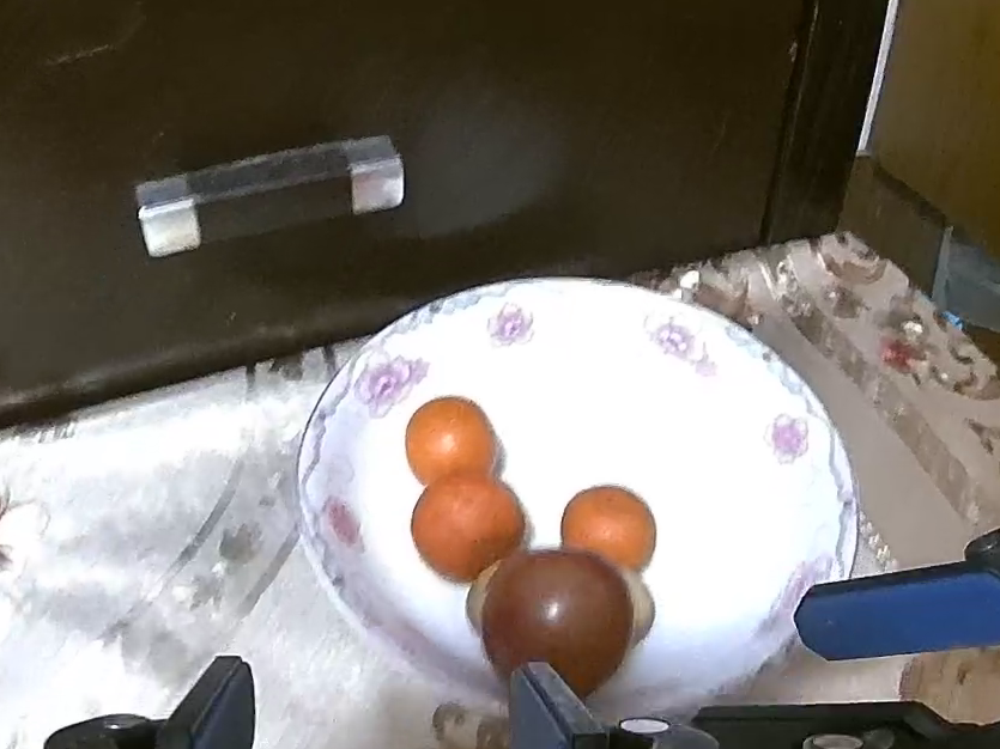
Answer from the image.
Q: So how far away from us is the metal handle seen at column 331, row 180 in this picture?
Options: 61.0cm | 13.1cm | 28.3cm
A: 28.3cm
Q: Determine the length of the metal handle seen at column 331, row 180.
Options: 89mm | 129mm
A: 89mm
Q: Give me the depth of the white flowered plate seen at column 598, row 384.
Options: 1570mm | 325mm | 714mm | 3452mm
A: 325mm
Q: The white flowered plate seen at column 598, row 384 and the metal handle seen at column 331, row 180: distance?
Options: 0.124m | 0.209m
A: 0.124m
